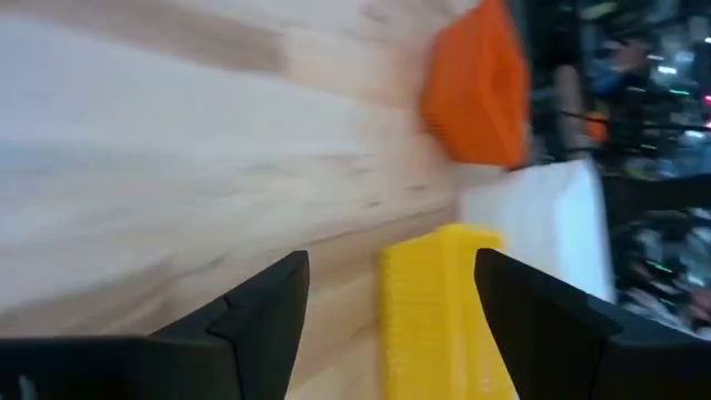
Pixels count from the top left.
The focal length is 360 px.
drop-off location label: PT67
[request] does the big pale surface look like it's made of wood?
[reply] yes, it has a visible wood grain look.
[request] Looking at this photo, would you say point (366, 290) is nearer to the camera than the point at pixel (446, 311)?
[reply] Nope
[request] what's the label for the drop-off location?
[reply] it's PT67
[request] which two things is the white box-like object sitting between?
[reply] it's between the orange box-like object and the yellow one.
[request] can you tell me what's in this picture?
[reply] a blurry close-up of a light wooden surface with orange, white and yellow box-like objects along its edge, two black gripper fingers in front and a dark, cluttered background.
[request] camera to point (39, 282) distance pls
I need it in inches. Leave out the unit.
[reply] 5
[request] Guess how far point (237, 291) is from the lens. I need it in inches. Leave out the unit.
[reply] 3
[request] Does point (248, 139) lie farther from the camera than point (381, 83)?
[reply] Nope
